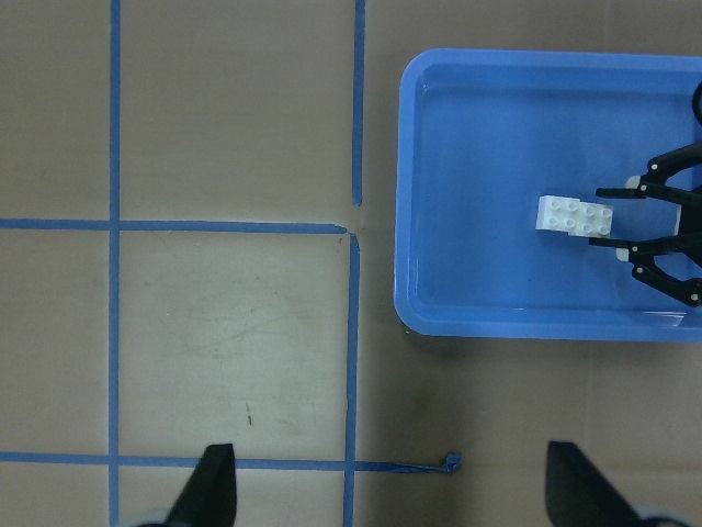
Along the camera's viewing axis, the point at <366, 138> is 50 cm out.
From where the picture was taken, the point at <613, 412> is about 51 cm away.
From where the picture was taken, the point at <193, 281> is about 51 cm away.
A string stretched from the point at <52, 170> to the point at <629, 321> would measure 59 cm.
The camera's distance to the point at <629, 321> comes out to 49 cm.
